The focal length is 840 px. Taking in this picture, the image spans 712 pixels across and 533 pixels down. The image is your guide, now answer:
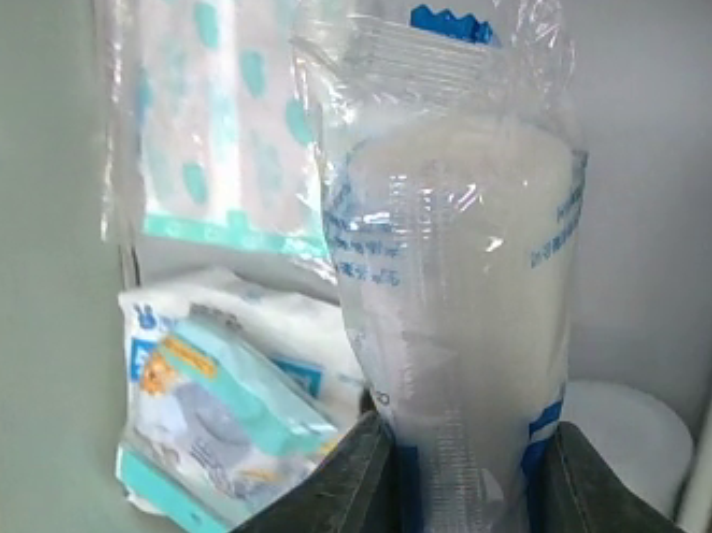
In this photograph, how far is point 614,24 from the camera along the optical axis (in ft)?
0.653

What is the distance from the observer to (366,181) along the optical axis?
0.106 metres

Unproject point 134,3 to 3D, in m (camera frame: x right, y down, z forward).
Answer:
(-0.061, -0.074, 0.256)

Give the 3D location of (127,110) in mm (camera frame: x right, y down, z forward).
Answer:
(-67, -46, 270)

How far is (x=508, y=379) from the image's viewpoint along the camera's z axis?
115 millimetres

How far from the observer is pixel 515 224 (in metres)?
0.105

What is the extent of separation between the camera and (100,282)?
0.986ft

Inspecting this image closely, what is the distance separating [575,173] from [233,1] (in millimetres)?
153

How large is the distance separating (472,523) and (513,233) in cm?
4.7

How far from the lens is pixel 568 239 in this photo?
0.111 meters

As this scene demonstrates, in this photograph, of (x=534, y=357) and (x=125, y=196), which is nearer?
(x=534, y=357)

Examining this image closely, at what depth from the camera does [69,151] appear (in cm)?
27.8

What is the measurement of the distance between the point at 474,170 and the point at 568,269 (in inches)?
0.88

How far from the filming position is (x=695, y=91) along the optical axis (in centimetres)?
19.4

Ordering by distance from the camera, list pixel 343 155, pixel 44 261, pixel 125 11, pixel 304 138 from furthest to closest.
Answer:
pixel 44 261 > pixel 125 11 > pixel 304 138 > pixel 343 155

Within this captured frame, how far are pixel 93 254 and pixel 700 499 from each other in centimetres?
21.4

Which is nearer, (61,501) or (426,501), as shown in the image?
(426,501)

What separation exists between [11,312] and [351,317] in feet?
0.616

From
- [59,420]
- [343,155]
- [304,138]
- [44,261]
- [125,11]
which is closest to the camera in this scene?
[343,155]

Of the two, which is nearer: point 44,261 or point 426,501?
point 426,501

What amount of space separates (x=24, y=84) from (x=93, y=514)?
15.5cm

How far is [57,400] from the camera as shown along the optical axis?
0.979 feet

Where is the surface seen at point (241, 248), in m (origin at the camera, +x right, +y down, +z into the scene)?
(-0.032, -0.005, 0.255)
